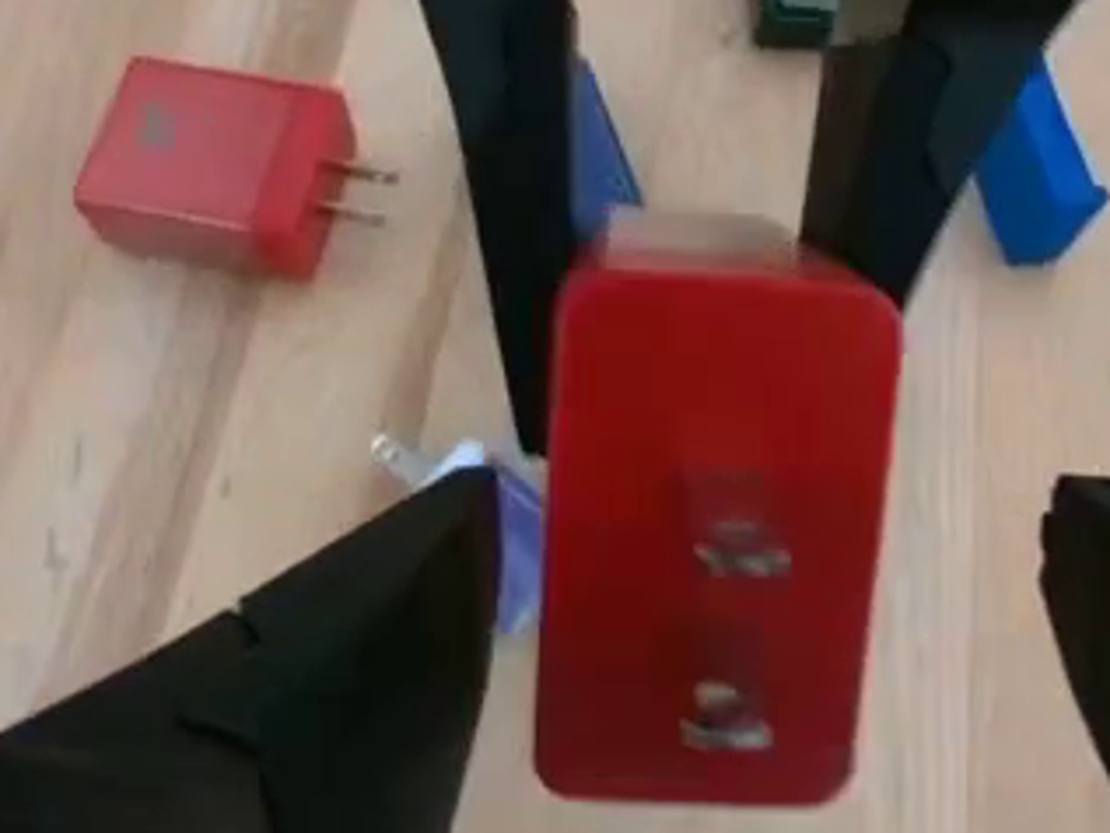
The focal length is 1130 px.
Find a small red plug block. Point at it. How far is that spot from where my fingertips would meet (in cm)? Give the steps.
Where the fingertips would meet: at (764, 505), depth ≈ 10.9 cm
Small red plug block: at (218, 166), depth ≈ 27.3 cm
Ahead = object depth - fingertip depth = 27.3 - 10.9 = 16.4 cm
Right of the fingertips ≈ -11.6 cm
Down from the fingertips ≈ -5.4 cm
Distance = √(ahead² + right² + down²) = √(16.4² + (-11.6)² + (-5.4)²) = 20.8 cm
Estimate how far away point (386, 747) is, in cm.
7.5
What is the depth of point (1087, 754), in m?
0.256
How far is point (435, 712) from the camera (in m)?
0.085
